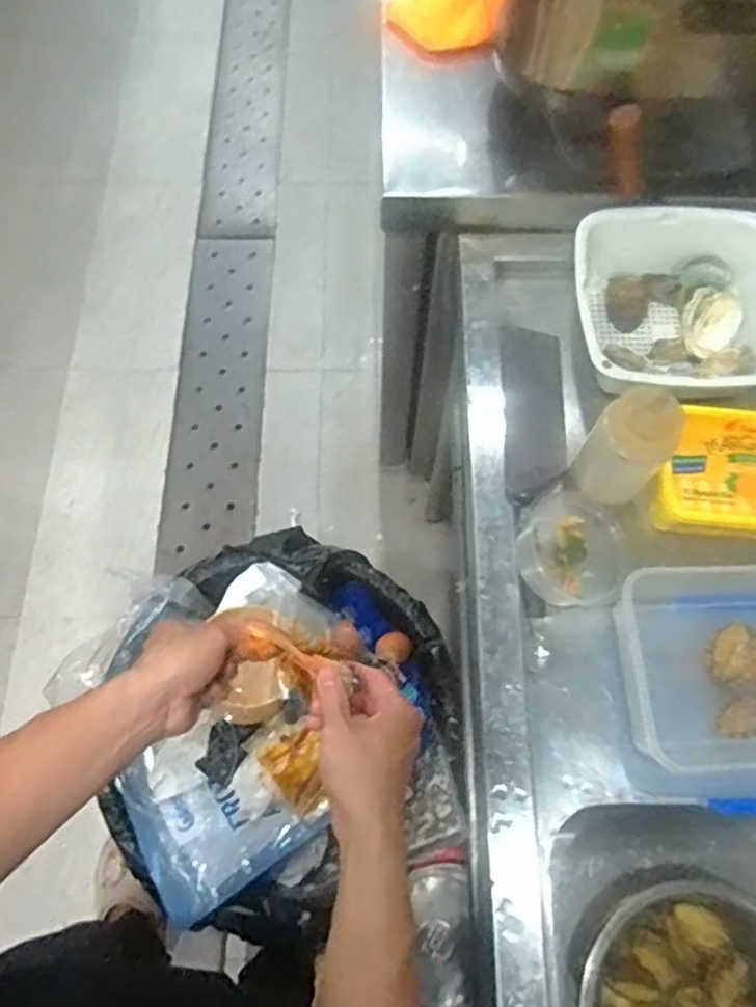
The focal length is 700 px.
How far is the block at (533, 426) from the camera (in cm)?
73.1
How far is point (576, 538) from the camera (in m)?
0.634
